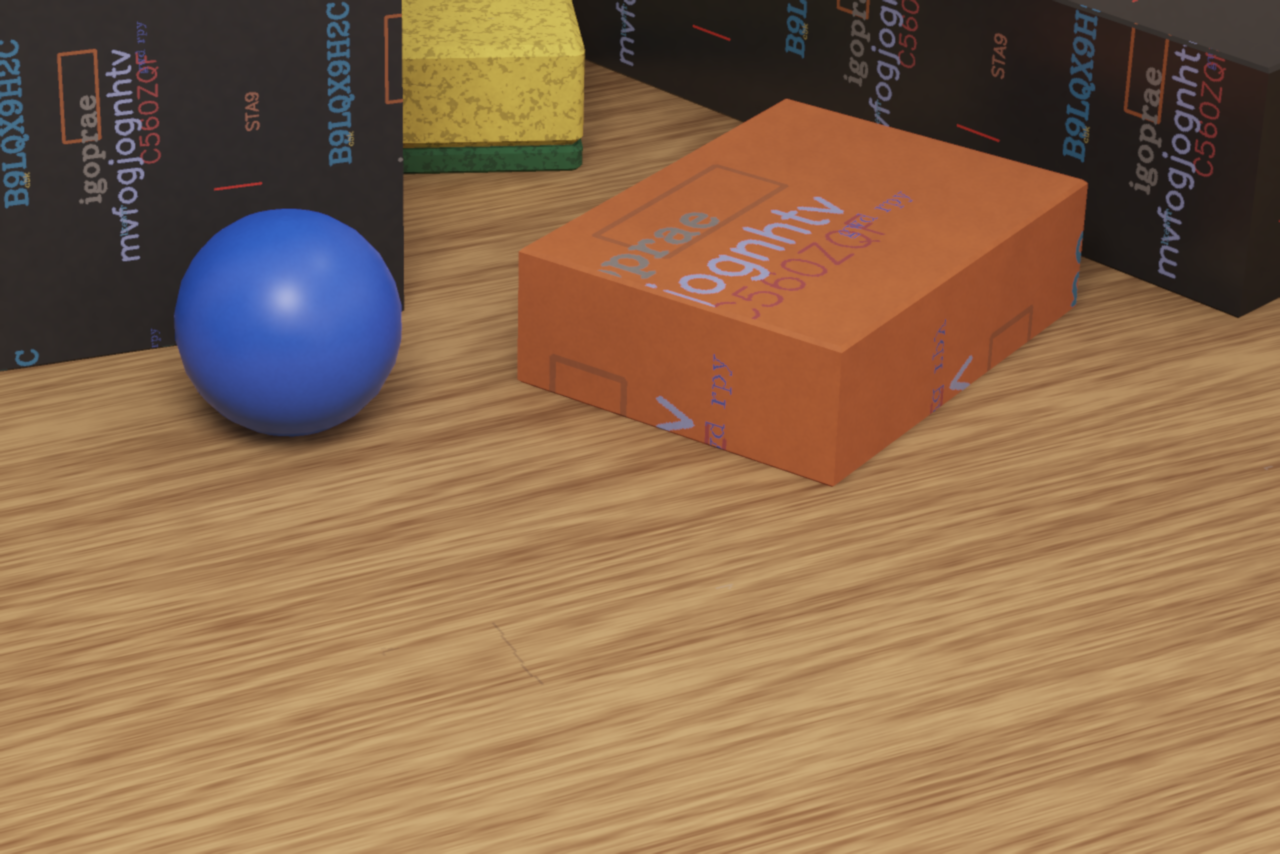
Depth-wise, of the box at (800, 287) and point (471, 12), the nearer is the box at (800, 287).
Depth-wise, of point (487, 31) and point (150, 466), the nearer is point (150, 466).
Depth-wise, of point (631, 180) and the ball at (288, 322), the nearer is the ball at (288, 322).
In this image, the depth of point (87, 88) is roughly 63.7 cm.
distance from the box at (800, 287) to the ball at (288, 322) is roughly 9.7 cm
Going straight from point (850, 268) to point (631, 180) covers 11.9 cm.
